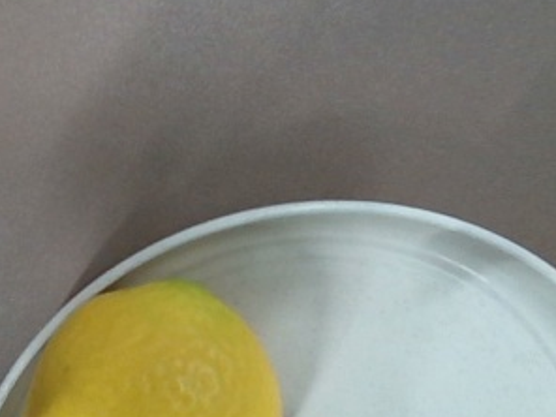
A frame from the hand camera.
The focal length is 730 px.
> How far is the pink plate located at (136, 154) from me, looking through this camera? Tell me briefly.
I can't tell, because I don't see any pink plate.
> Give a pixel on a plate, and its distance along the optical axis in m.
(496, 370), 0.224 meters
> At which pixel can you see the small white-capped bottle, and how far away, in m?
I can't see the small white-capped bottle here.
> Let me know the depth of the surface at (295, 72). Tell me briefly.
Its depth is about 0.208 meters.
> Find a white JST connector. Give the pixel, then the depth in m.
I'd need a view that shows the white JST connector, and this one doesn't.
